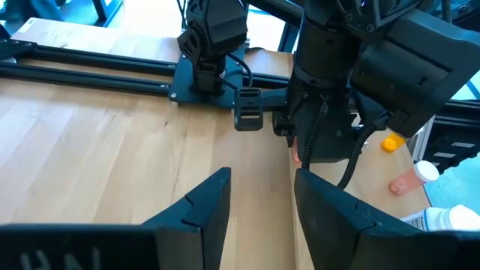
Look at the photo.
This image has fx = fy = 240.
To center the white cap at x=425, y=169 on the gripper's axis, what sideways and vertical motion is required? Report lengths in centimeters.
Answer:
right by 21.7, then down by 8.5
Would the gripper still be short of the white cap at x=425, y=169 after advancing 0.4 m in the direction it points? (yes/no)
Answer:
No.
